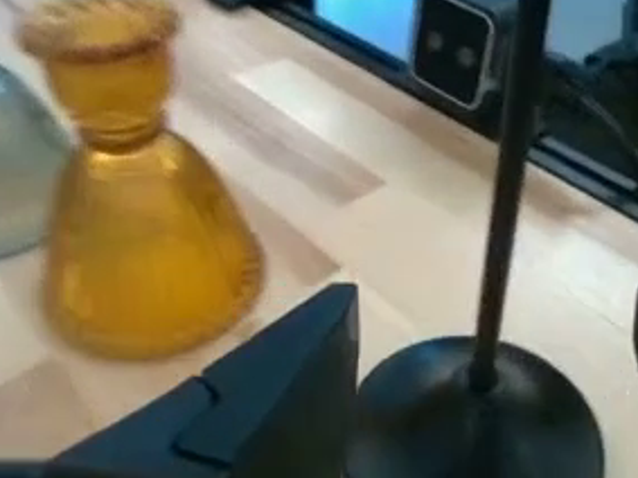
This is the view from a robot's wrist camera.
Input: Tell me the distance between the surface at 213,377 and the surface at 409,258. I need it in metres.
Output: About 0.183 m.
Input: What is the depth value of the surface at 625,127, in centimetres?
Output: It's roughly 69.5 cm from the lens.
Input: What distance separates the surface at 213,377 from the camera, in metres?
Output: Roughly 0.078 m from the viewpoint.
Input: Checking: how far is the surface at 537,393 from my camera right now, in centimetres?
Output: Close to 18.5 cm.
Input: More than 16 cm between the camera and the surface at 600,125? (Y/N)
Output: Y.
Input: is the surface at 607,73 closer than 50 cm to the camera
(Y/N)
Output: N.
